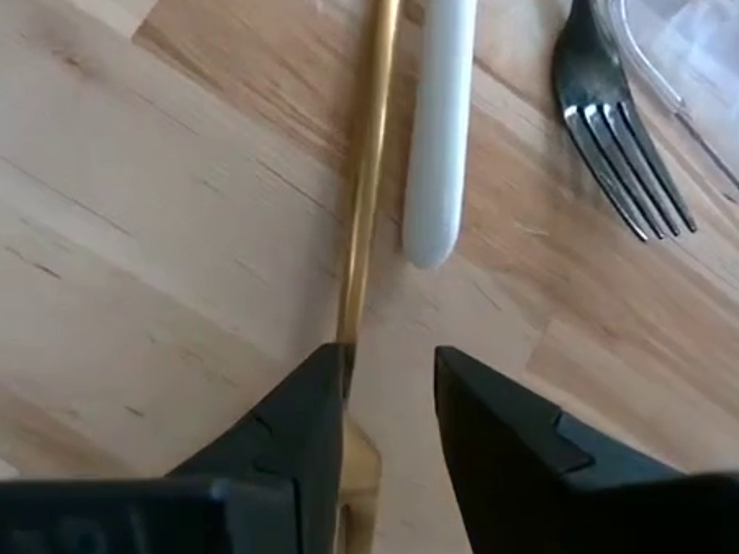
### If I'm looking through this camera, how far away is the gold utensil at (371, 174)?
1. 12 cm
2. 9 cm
1

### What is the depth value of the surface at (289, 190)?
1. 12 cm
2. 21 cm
1

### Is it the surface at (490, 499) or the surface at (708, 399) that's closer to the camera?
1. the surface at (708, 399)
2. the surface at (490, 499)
2

